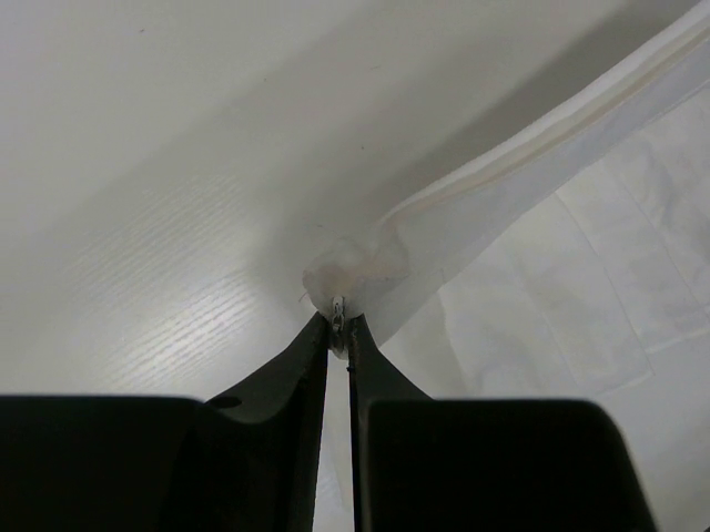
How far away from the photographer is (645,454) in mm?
364

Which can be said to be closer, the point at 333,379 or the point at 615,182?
the point at 333,379

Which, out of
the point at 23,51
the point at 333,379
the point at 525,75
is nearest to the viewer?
the point at 333,379

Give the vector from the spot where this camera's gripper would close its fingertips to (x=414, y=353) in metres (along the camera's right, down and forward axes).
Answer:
(0.050, 0.045, 0.177)

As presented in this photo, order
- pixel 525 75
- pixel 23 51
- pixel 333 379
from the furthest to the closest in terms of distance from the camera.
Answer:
pixel 525 75
pixel 23 51
pixel 333 379

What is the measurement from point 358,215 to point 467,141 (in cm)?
9.8

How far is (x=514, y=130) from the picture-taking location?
32.6cm

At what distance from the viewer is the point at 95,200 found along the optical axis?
0.29m

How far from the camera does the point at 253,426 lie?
0.143 ft

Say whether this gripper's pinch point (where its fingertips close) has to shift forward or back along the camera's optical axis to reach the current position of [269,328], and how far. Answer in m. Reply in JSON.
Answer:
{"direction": "forward", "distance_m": 0.164}

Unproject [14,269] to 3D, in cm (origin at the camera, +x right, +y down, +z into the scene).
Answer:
(-22.7, 0.0, 28.7)

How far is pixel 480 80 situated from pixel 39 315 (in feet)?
1.16

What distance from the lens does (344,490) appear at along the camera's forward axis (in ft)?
0.20

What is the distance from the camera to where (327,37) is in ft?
1.00

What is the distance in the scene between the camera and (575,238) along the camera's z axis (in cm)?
33.0

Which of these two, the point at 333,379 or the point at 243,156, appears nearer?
the point at 333,379

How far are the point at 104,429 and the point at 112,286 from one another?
0.30 m

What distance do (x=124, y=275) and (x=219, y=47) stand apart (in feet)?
0.56

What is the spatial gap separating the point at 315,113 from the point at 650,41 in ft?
0.82

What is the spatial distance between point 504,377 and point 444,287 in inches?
3.36

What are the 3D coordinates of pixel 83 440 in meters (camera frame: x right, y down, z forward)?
(-0.020, 0.013, 0.032)

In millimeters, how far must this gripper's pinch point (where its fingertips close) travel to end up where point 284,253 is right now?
170

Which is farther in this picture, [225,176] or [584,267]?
[584,267]

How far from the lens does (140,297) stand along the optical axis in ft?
0.98

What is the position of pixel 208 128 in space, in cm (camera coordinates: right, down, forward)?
(-10.1, -9.8, 29.9)

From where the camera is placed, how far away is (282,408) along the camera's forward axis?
70 millimetres

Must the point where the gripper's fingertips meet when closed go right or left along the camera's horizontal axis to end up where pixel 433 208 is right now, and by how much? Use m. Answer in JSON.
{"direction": "right", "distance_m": 0.060}
